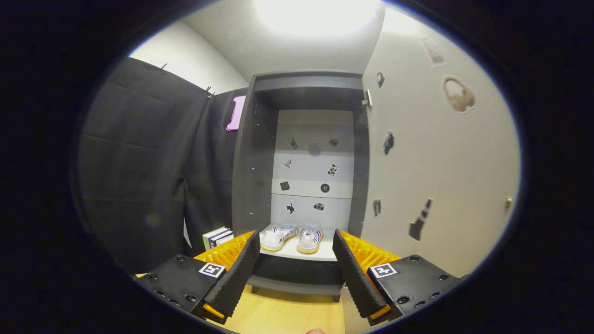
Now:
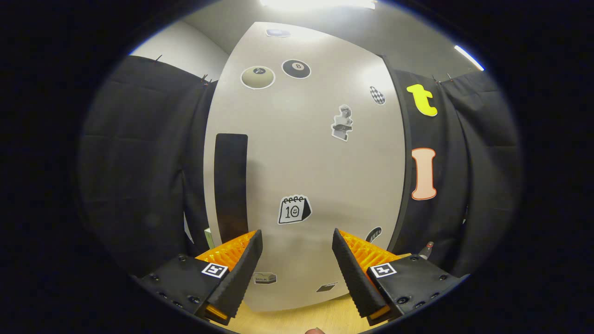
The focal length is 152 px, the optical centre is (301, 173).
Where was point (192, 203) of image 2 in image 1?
[193, 212]
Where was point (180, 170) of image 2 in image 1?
[183, 179]
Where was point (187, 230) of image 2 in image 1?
[186, 235]
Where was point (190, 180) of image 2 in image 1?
[191, 189]
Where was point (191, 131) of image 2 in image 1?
[195, 142]
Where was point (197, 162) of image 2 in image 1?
[200, 172]
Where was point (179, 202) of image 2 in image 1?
[180, 210]
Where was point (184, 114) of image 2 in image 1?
[188, 125]
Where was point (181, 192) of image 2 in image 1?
[182, 200]
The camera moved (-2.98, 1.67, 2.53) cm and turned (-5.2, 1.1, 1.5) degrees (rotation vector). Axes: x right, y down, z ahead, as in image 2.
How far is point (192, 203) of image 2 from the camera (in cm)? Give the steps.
Same point in image 1: (193, 212)
Lens distortion: too large to triangulate
Estimated depth ≈ 81.7 cm
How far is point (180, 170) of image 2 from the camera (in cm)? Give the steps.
Same point in image 1: (183, 179)
Lens distortion: too large to triangulate
Estimated depth ≈ 80.0 cm
